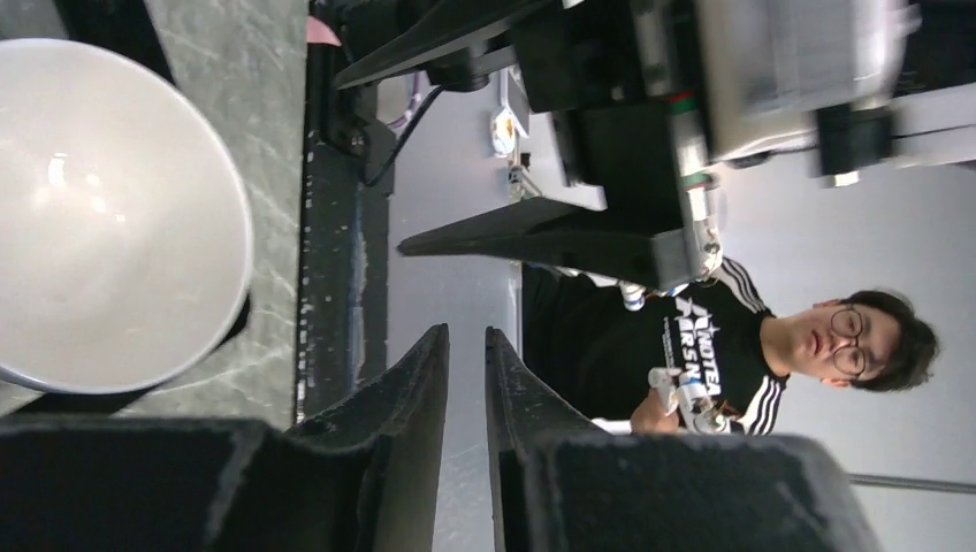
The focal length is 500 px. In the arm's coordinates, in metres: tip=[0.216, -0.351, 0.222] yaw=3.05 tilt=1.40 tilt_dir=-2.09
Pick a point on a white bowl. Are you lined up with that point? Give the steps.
White bowl: at (96, 288)
Where the gripper would land if it went straight down: (191, 346)
Offset right in the picture: about -0.006 m
Offset up in the picture: about 0.027 m
Picture right, in the arm's axes = (cos(yaw), sin(yaw)) = (cos(3.05), sin(3.05)) = (-0.996, 0.091)
Picture up, in the arm's axes = (-sin(yaw), cos(yaw)) = (-0.091, -0.996)
Move = offset right * picture right + offset up * picture up = -0.006 * (-0.996, 0.091) + 0.027 * (-0.091, -0.996) = (0.004, -0.027) m
Goal = tip + move = (0.216, -0.351) + (0.004, -0.027) = (0.220, -0.378) m
Length of the move = sqrt(0.004^2 + (-0.027)^2) = 0.027 m
Lined up (within 0.02 m)? 0.027 >= 0.02, so no
